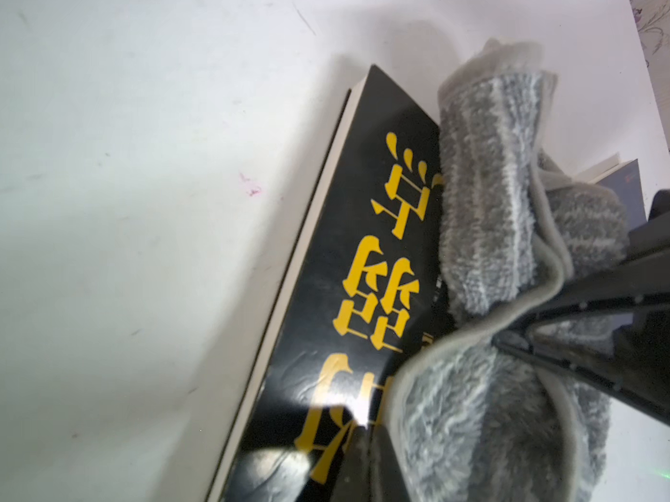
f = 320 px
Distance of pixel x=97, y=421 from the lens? approximately 7 centimetres
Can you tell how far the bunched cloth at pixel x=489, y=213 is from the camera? approximately 10 centimetres
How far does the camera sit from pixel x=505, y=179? approximately 10 centimetres
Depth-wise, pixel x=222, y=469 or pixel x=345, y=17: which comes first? pixel x=222, y=469
